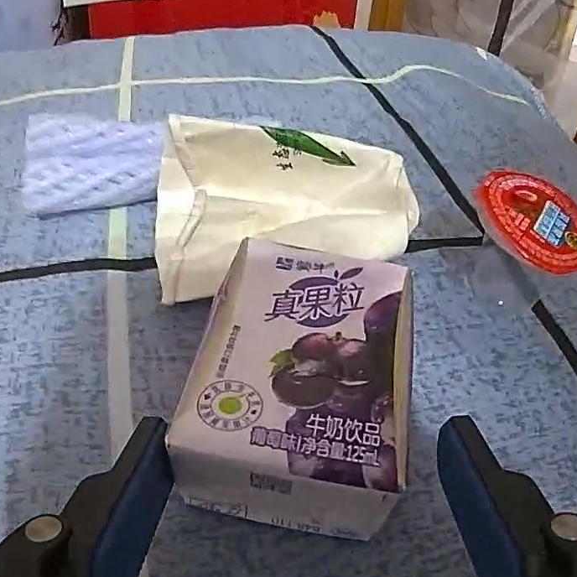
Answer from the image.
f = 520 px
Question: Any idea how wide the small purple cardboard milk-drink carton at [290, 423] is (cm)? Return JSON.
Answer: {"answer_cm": 5.0}

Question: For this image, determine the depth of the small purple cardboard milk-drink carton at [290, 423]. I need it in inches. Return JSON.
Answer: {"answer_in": 4.2}

